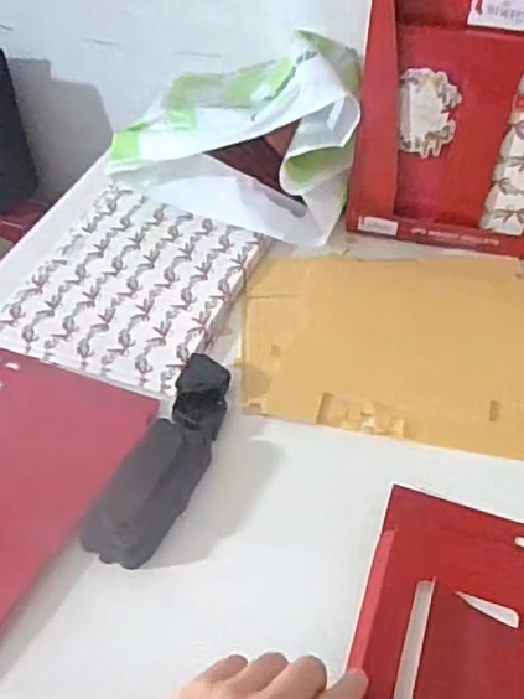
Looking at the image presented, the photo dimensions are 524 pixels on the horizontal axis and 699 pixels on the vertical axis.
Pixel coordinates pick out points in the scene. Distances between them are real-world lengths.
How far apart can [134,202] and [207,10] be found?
0.966 feet

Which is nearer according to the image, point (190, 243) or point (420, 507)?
point (420, 507)

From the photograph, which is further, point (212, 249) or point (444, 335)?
point (212, 249)

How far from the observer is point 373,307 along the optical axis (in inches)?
24.27

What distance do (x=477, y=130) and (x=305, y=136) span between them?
0.162 meters

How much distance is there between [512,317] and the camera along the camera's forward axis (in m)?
0.605

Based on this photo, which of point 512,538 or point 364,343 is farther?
point 364,343

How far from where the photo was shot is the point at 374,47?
586mm

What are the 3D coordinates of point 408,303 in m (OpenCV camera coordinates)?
(0.126, -0.039, 0.623)

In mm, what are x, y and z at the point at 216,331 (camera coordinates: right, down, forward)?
(-38, -14, 595)

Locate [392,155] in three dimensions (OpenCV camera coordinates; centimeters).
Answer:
(11.4, -16.9, 64.5)

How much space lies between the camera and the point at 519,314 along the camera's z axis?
0.608m

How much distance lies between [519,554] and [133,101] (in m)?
0.774

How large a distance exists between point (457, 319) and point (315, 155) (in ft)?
0.659

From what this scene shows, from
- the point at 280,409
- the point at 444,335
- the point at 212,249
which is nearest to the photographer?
the point at 280,409

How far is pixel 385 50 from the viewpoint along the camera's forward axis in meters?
0.584

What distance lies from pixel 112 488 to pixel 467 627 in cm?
23.2

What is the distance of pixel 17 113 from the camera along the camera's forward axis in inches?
40.13

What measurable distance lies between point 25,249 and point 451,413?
1.397ft

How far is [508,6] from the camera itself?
0.561 m

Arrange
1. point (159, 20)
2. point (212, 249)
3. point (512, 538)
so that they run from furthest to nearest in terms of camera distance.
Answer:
point (159, 20), point (212, 249), point (512, 538)

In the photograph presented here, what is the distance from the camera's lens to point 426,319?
1.994ft

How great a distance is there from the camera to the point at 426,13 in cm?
57.1
